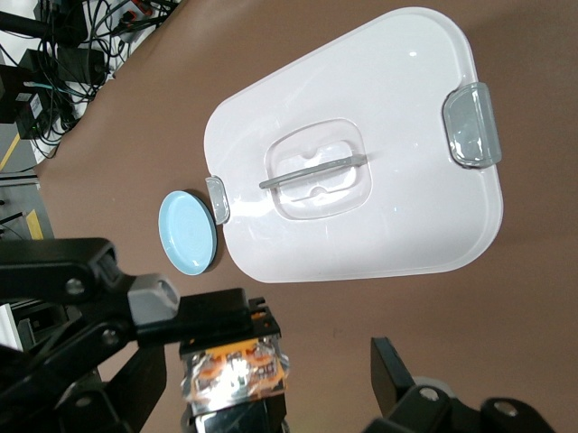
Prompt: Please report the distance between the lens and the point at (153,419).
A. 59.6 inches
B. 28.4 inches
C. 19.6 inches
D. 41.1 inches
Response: D

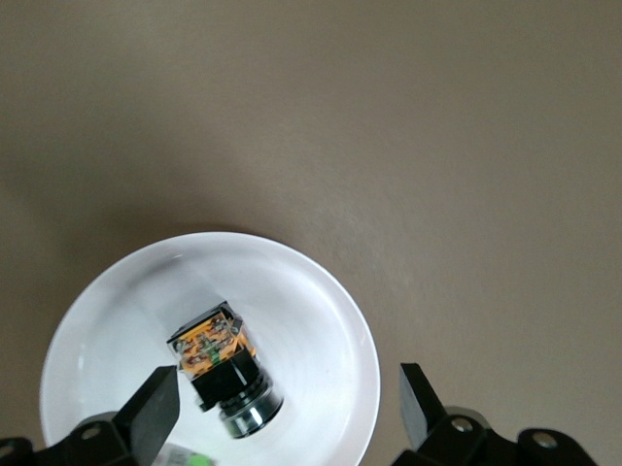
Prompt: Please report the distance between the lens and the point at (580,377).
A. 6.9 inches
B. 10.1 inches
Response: B

